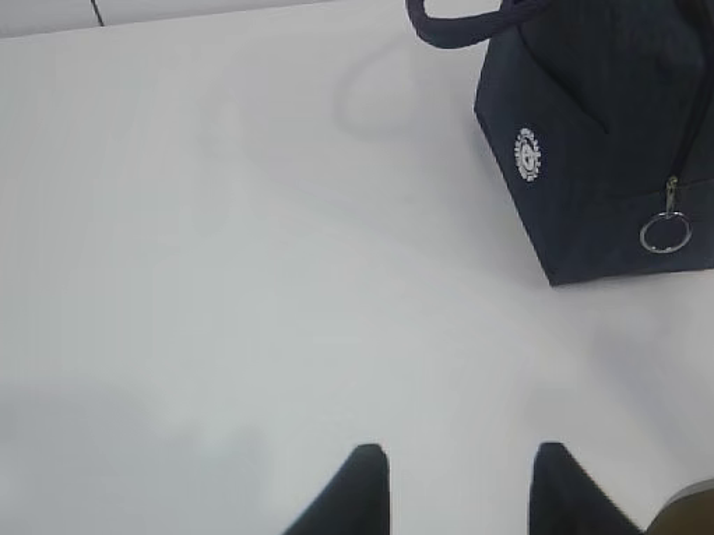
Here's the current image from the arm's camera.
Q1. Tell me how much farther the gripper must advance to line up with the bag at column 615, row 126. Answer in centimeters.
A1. 25.7

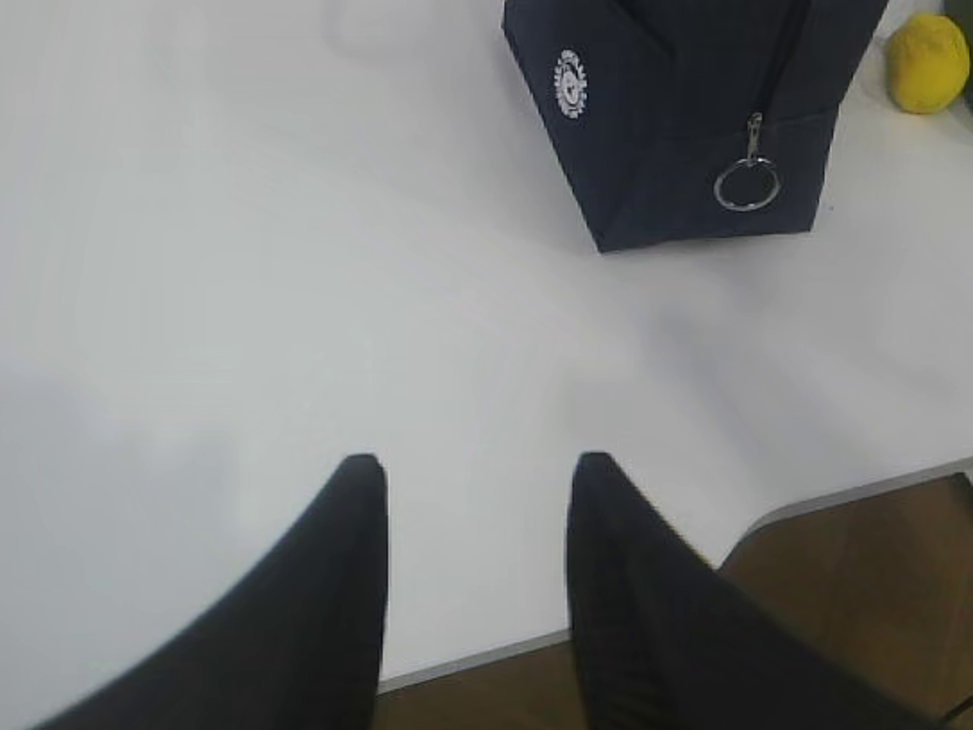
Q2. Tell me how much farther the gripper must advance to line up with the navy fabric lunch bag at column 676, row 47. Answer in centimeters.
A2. 25.8

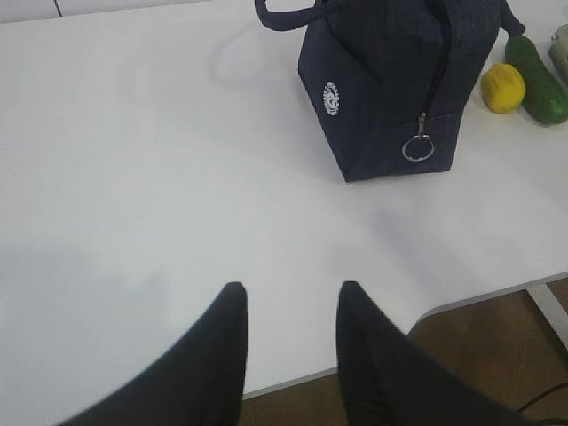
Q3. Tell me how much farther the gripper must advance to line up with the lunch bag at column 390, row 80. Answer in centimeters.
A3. 25.6

